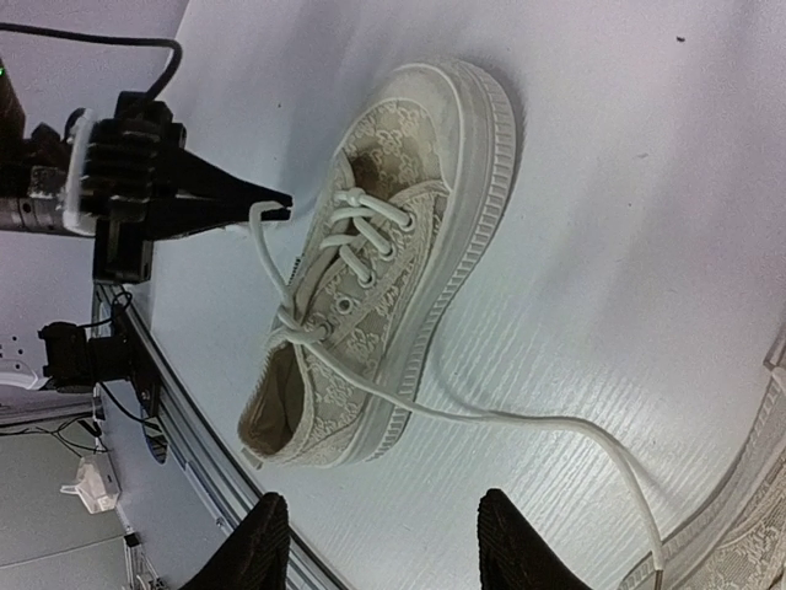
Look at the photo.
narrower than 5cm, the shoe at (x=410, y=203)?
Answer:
Nope
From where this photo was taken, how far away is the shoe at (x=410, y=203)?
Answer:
18.8cm
